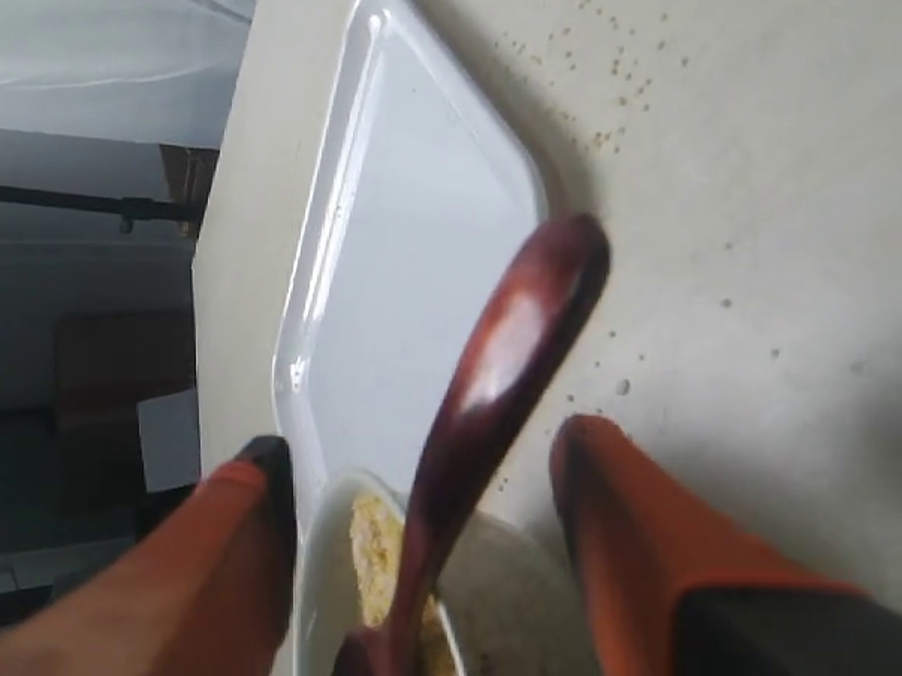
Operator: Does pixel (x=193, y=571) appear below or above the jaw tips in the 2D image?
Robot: below
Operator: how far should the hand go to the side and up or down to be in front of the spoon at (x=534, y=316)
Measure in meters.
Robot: right 0.011 meters / up 0.040 meters
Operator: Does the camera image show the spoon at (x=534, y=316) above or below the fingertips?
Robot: above
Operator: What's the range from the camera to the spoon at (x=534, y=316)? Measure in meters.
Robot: ~0.086 meters
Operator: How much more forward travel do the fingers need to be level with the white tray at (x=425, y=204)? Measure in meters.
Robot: ~0.164 meters
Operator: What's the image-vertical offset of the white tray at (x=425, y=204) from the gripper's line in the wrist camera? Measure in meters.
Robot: up 0.007 meters
